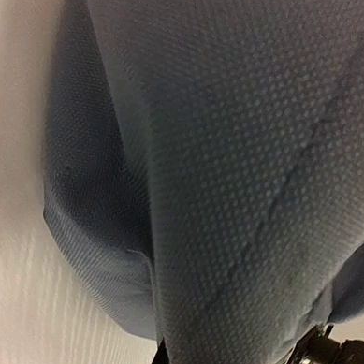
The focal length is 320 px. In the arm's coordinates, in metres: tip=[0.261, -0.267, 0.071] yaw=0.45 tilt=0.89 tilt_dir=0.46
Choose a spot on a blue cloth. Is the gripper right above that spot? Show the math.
Blue cloth: at (283, 145)
Where the gripper would land: (117, 280)
Error right in the image ≈ 0.006 m
Error up in the image ≈ 0.066 m
Image right, in the arm's axes = (cos(yaw), sin(yaw)) = (cos(0.45), sin(0.45)) = (0.900, 0.435)
Image up, in the arm's axes = (-sin(yaw), cos(yaw)) = (-0.435, 0.900)
Move = error right · image right + error up · image up = 0.006 · (0.900, 0.435) + 0.066 · (-0.435, 0.900) = (-0.023, 0.062) m
Goal = tip + move = (0.261, -0.267) + (-0.023, 0.062) = (0.238, -0.205) m
Distance to move = √((-0.023)² + 0.062²) = 0.066 m
Lined up (within 0.02 m)? 0.066 ≥ 0.02, so no
